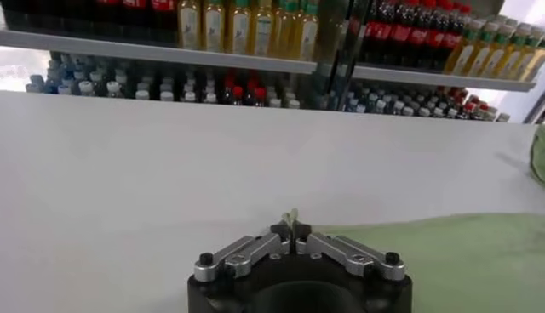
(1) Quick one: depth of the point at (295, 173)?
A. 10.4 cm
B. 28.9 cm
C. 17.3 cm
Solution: B
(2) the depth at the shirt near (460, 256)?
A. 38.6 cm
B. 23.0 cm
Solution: B
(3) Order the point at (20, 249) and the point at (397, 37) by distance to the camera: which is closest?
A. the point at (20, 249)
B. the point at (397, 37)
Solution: A
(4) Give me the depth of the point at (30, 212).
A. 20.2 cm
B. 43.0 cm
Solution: A
